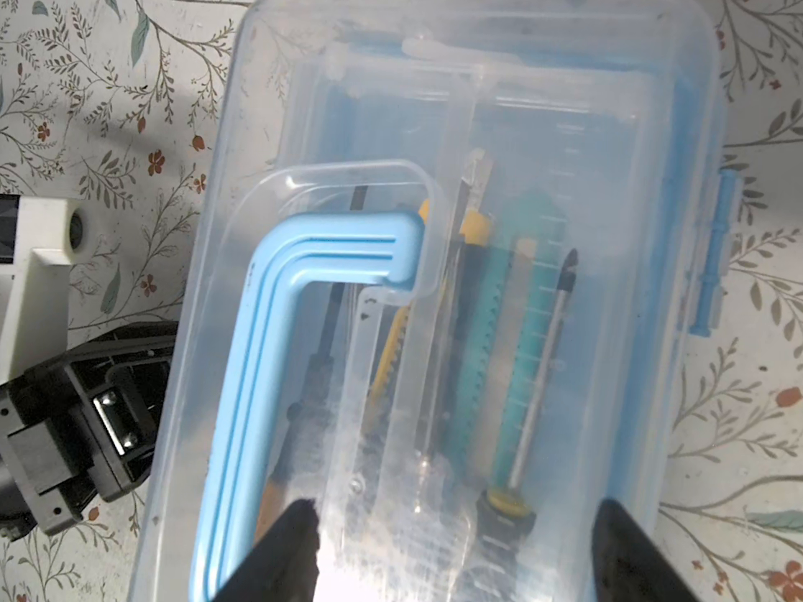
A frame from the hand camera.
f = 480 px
Say whether the arm needs to shift left or right to align with the blue handle seen at (343, 249). Left.
Need depth of the blue handle seen at (343, 249) from the camera. About 0.133 m.
In the robot's wrist image, does the tool tip move up or down to aim at the blue handle seen at (343, 249)? Up.
